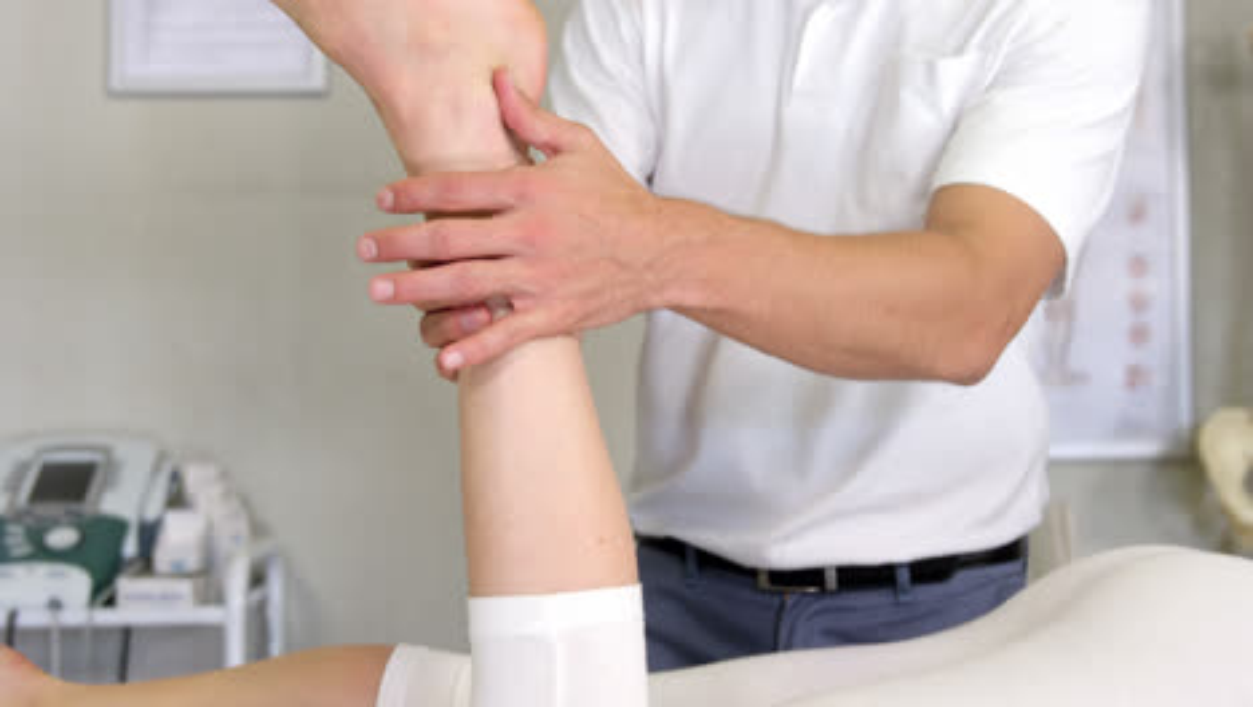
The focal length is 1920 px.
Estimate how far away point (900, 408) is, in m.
1.680
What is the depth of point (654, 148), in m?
1.778
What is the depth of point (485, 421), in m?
1.246
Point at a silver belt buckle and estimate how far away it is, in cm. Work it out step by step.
Pixel: (801, 590)
Edge pixels: (759, 585), (839, 582)
Apparent size = √((839 - 759)² + (585 - 582)²) = 80 px
True size ≈ 6.9 cm
Depth = focal length × true size / apparent size = 1920 × 6.9 / 80 = 165.6 cm
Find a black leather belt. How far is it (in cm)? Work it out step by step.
Pixel: (850, 571)
Edge pixels: (641, 544), (1026, 553)
Apparent size = √((1026 - 641)² + (553 - 544)²) = 385 px
True size ≈ 33.1 cm
Depth = focal length × true size / apparent size = 1920 × 33.1 / 385 = 165.1 cm
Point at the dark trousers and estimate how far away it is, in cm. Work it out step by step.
Pixel: (799, 619)
Edge pixels: (646, 617), (1024, 585)
Apparent size = √((1024 - 646)² + (617 - 585)²) = 379 px
True size ≈ 32.9 cm
Depth = focal length × true size / apparent size = 1920 × 32.9 / 379 = 166.7 cm
